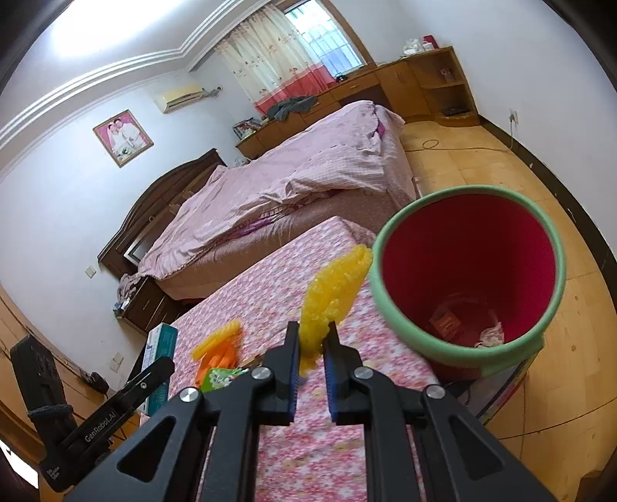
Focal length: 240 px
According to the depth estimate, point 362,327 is 25.4 cm from the camera.
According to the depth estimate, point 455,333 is 35.6 cm from the camera.
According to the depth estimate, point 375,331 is 24.0 cm from the camera.
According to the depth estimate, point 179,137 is 237.6 cm from the camera.
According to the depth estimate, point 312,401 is 22.3 cm from the camera.
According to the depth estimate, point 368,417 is 6.2 cm from the camera.
